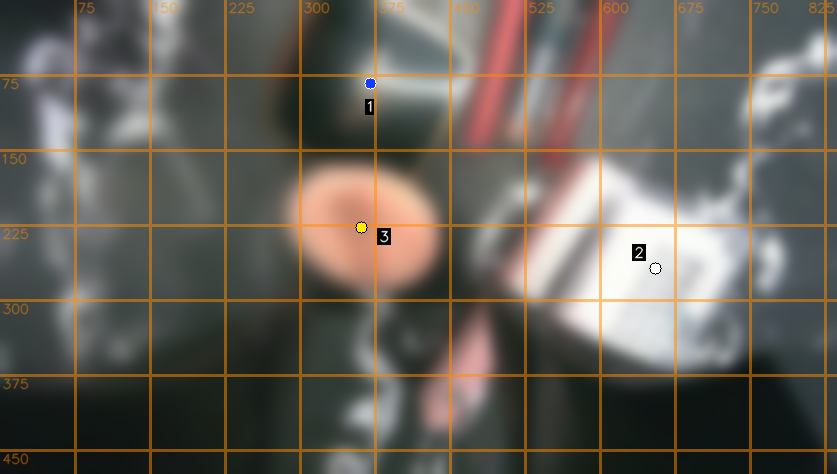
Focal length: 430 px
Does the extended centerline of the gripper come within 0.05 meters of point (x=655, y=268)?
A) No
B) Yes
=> A)
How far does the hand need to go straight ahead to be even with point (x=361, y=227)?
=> 0.023 meters
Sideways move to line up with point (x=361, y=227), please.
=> 0.013 meters to the left
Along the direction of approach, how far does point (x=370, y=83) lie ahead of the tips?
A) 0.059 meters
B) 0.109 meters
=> A)
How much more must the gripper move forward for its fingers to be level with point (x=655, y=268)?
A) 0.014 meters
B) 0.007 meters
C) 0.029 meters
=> C)
